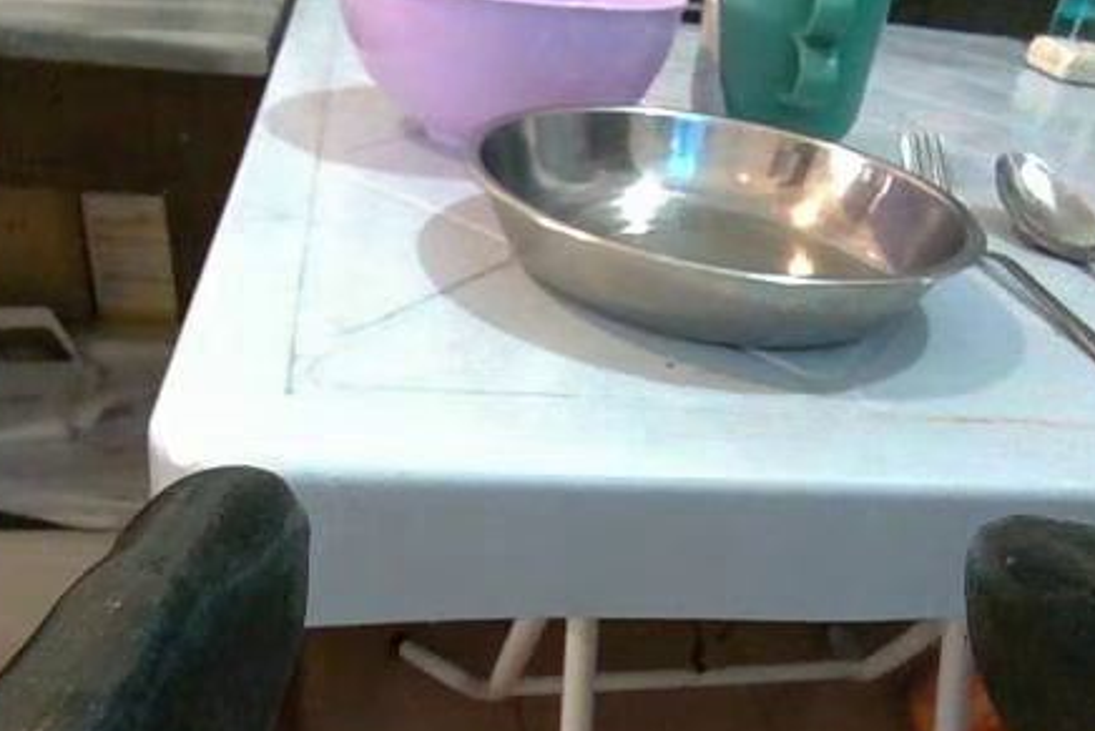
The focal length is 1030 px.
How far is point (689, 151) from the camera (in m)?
0.375
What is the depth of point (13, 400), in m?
1.004
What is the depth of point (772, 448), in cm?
24.8
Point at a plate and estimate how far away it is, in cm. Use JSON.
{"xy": [727, 224], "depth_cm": 36.6}
